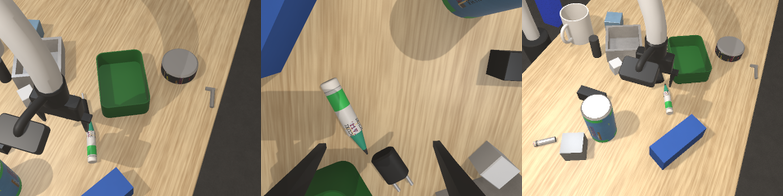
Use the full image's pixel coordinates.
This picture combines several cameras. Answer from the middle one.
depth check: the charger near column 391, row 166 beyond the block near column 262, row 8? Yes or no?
Yes.
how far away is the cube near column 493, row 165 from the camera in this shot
20.2 cm.
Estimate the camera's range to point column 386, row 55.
19.3 cm.
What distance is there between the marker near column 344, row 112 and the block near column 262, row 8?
11.3 cm.
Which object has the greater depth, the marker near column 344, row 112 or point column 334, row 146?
Point column 334, row 146.
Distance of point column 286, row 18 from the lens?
14.5 cm.
